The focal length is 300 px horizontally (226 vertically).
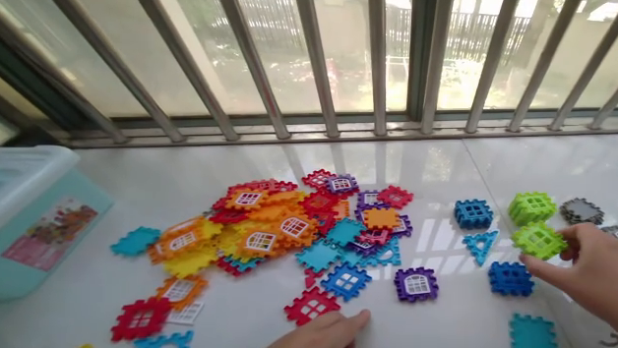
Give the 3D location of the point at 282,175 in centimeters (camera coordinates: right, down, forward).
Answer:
(-5.2, 0.5, 74.3)

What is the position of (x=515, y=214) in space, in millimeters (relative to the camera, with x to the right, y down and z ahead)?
(307, 80, 394)

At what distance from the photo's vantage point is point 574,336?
264 mm

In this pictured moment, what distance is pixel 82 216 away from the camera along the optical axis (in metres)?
0.55

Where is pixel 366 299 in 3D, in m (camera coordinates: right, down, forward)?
(0.068, 0.207, 0.366)

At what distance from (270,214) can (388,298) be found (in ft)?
0.73

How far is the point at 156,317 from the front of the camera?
412 mm

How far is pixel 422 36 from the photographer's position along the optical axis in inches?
20.40

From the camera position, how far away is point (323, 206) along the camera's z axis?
1.634ft

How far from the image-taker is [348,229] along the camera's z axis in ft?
1.46

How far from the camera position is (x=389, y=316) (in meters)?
0.34

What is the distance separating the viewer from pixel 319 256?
1.407 feet

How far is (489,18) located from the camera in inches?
248.51
